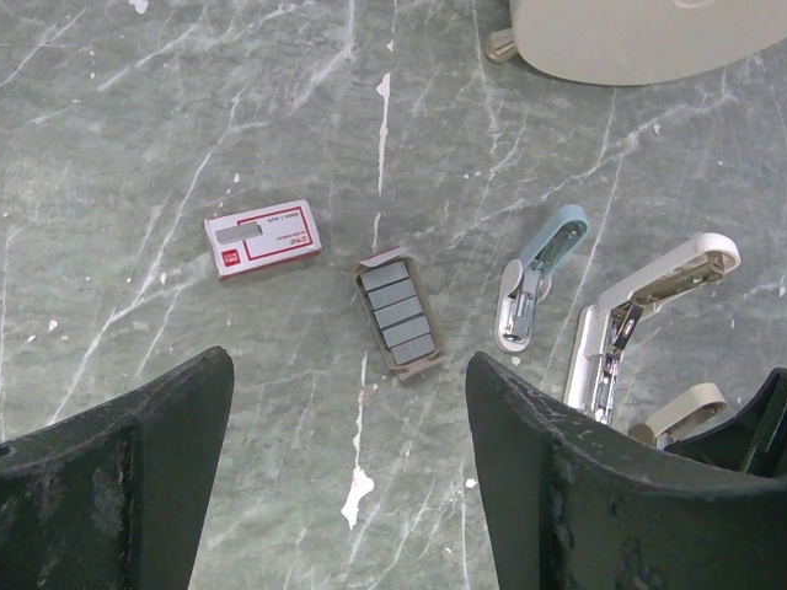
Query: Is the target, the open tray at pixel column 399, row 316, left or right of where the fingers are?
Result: Right.
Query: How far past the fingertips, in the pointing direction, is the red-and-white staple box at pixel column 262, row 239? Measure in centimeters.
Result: ~16.2 cm.
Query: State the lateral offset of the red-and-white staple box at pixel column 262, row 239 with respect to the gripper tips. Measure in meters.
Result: Left by 0.063 m.
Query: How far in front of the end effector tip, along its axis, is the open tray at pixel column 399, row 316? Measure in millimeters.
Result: ~142 mm.
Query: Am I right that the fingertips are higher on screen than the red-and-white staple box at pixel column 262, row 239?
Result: No.
